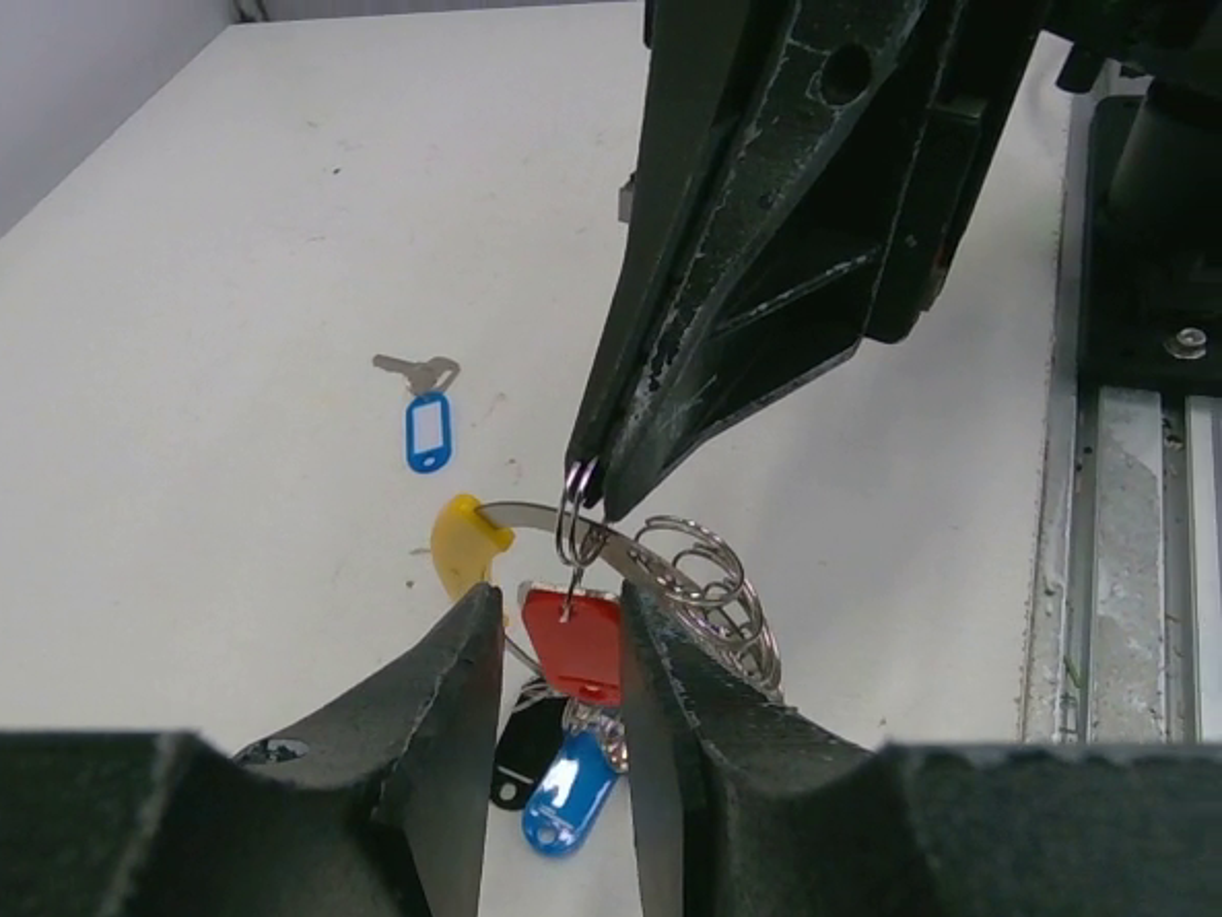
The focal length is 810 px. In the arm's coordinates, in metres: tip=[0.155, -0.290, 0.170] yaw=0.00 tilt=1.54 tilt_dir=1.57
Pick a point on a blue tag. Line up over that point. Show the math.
Blue tag: at (565, 804)
Spot straight below the gripper: (658, 832)
Offset right in the image ≈ -0.029 m
Offset up in the image ≈ 0.008 m
Image right, in the arm's axes = (cos(yaw), sin(yaw)) = (cos(0.00), sin(0.00)) = (1.000, 0.000)
Image up, in the arm's axes = (-sin(yaw), cos(yaw)) = (0.000, 1.000)
Move = offset right × image right + offset up × image up = -0.029 × (1.000, 0.000) + 0.008 × (0.000, 1.000) = (-0.029, 0.008) m
Target = tip + move = (0.155, -0.290) + (-0.029, 0.008) = (0.126, -0.282) m
Distance to move = √((-0.029)² + 0.008²) = 0.030 m
Lined up before moving (within 0.02 m)? 0.030 ≥ 0.02, so no
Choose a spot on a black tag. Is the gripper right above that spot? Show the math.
Black tag: at (532, 732)
Spot straight below the gripper: (658, 832)
Offset right in the image ≈ -0.042 m
Offset up in the image ≈ 0.035 m
Image right, in the arm's axes = (cos(yaw), sin(yaw)) = (cos(0.00), sin(0.00)) = (1.000, 0.000)
Image up, in the arm's axes = (-sin(yaw), cos(yaw)) = (0.000, 1.000)
Move = offset right × image right + offset up × image up = -0.042 × (1.000, 0.000) + 0.035 × (0.000, 1.000) = (-0.042, 0.035) m
Target = tip + move = (0.155, -0.290) + (-0.042, 0.035) = (0.113, -0.255) m
Distance to move = √((-0.042)² + 0.035²) = 0.055 m
Lined up (within 0.02 m)? 0.055 ≥ 0.02, so no
